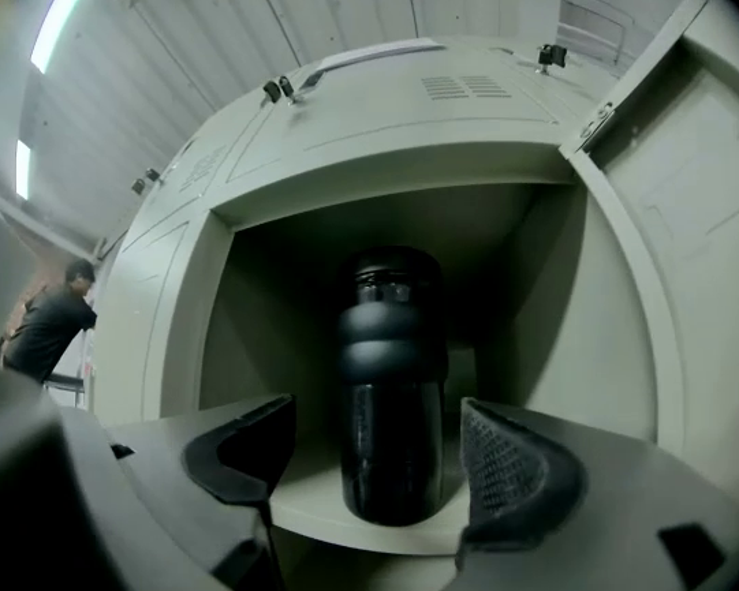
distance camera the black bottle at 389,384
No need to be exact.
Estimated at 125 millimeters.

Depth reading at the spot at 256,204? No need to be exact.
About 132 millimeters.

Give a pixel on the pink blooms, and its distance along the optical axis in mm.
I don't see any pink blooms in this image.

